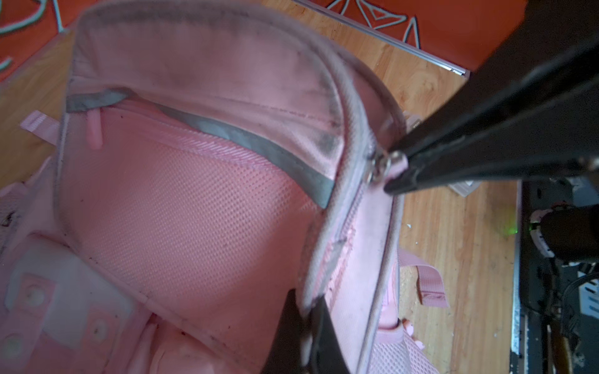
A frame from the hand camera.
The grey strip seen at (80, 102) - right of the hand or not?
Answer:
No.
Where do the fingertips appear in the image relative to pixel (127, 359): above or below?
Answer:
Above.
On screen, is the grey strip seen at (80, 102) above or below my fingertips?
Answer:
Above.
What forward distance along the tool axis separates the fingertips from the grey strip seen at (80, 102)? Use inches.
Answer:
~3.3 in.
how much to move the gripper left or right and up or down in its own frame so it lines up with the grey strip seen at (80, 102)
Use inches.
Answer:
5.7 in to the left, 2.7 in up.
